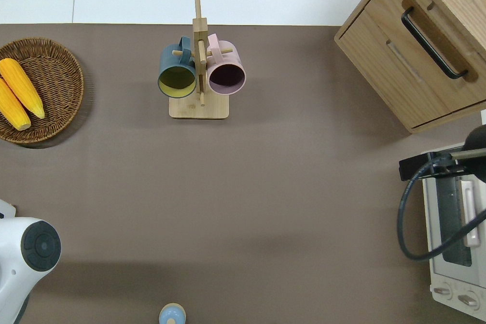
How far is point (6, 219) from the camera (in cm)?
50.2
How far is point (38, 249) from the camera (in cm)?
46.6
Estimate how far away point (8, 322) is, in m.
0.450
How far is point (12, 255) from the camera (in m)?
0.455
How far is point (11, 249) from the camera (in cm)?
45.5
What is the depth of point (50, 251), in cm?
48.5
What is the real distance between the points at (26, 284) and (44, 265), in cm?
3.1
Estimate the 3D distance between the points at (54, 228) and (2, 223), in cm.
7.4
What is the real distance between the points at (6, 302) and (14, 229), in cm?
9.4
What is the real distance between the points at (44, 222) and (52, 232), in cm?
2.0
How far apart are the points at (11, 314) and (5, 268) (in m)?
0.062
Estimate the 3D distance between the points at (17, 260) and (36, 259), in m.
0.023
